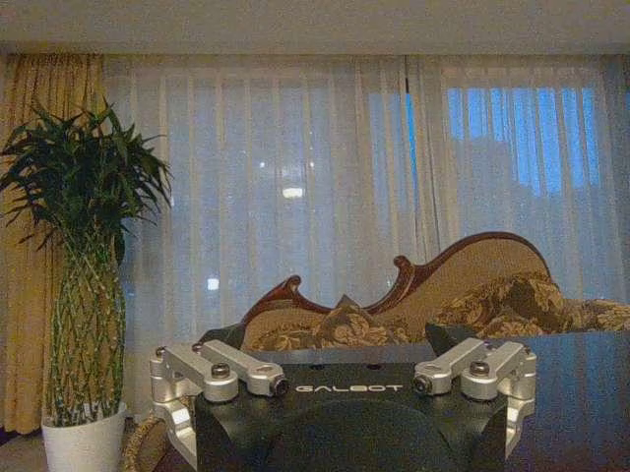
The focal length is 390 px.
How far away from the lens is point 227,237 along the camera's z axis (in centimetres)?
261.9

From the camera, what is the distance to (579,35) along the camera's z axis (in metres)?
2.37

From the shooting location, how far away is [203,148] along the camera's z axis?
2620 mm

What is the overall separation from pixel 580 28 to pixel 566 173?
98.9 cm

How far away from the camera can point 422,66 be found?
280.6 cm

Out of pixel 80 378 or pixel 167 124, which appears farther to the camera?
pixel 167 124

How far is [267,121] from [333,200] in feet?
2.31

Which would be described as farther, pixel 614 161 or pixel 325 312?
pixel 614 161

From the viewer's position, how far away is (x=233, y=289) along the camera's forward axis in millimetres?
2602

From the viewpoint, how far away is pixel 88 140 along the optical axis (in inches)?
67.39

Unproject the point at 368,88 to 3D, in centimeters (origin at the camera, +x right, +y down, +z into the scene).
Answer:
(36.8, -107.2, 272.9)

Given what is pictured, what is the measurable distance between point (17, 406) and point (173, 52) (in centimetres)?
232.5

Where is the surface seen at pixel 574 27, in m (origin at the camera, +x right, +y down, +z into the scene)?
(1.520, -1.261, 2.266)

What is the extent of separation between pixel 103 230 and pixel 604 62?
11.777 feet

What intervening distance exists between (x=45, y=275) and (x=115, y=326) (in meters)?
0.77

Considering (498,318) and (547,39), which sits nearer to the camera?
(498,318)

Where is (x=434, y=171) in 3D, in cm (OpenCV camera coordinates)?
(84.5, -49.5, 276.9)

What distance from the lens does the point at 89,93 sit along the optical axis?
243.1cm

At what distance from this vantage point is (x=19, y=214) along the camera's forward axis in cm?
225.7

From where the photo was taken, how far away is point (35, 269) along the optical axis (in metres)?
2.30

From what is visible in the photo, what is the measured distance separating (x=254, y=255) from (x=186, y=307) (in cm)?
55.8
